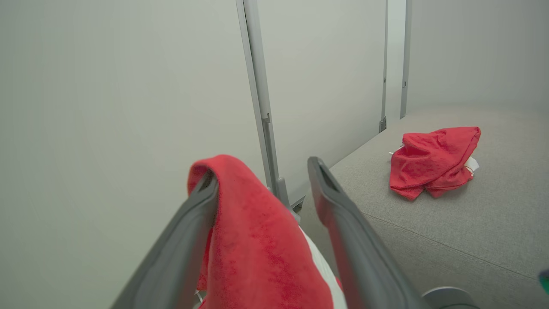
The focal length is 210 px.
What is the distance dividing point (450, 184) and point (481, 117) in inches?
23.98

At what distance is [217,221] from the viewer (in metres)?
0.09

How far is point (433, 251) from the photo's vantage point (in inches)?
13.59

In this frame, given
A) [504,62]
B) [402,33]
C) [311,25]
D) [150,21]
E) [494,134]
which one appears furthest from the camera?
[402,33]

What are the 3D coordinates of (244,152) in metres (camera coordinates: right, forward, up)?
(-0.093, 0.677, -0.015)

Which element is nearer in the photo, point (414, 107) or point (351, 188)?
point (351, 188)

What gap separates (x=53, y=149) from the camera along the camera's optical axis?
1.187 ft

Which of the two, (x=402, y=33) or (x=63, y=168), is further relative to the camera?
(x=402, y=33)

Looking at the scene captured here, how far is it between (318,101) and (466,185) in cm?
59.9

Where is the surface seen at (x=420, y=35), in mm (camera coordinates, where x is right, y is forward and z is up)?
(804, 1122, 615)

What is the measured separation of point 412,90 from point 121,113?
1.45 meters

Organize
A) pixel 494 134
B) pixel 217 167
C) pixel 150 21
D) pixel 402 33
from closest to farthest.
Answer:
pixel 217 167, pixel 150 21, pixel 494 134, pixel 402 33

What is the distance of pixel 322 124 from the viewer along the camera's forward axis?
3.155 feet

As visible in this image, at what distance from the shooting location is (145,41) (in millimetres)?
442

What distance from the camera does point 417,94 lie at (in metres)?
1.24

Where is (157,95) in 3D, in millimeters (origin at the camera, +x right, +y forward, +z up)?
(-264, 474, 120)

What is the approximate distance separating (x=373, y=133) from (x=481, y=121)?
64.4 cm

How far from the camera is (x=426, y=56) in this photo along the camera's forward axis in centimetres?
113.7

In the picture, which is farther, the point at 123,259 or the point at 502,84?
the point at 502,84

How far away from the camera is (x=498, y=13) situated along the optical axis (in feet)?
2.86

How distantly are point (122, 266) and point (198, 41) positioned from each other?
566 millimetres

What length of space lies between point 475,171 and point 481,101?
896 mm

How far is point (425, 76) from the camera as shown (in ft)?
3.87
